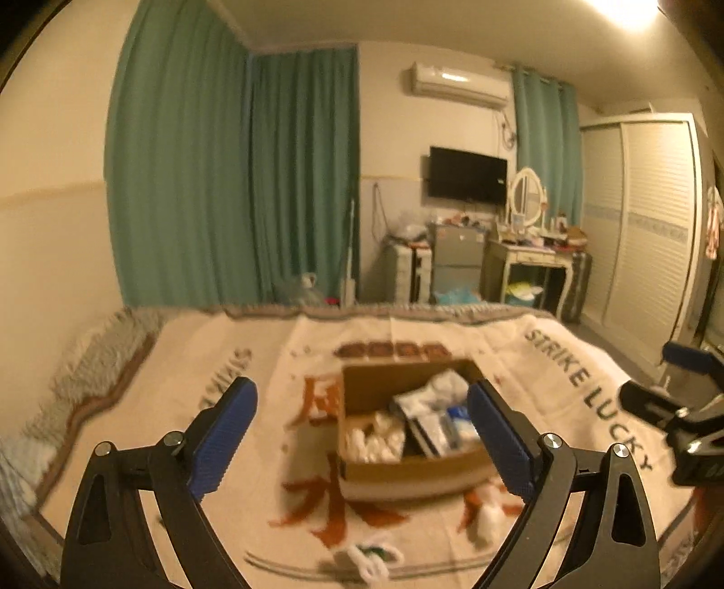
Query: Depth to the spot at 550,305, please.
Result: 2.23 m.
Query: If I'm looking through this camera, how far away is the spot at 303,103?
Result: 1.89 m.
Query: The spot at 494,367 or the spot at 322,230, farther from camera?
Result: The spot at 322,230.
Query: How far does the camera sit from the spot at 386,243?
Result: 2.20 m.
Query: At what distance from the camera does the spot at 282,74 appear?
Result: 1.75 m.
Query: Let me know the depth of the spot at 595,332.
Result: 1.91 m.
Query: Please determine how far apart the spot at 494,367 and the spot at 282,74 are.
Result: 2.64 m.
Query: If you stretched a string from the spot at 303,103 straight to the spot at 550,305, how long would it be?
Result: 2.89 m.
